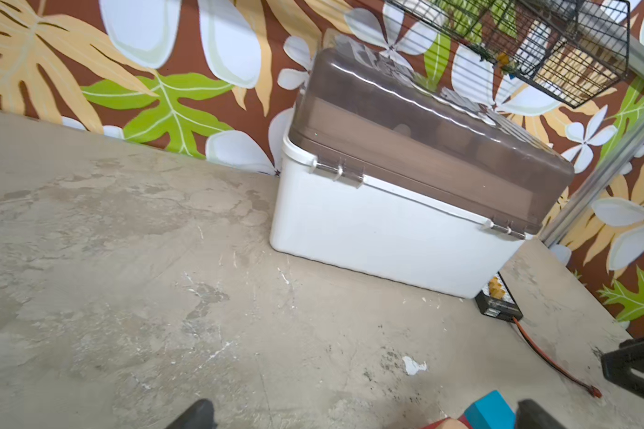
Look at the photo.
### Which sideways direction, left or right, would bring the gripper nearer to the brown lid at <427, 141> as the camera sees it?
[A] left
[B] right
B

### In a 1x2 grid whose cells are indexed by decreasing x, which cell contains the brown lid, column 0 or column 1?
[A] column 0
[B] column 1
A

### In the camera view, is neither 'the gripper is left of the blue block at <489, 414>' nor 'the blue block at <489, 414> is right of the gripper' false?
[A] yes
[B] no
A

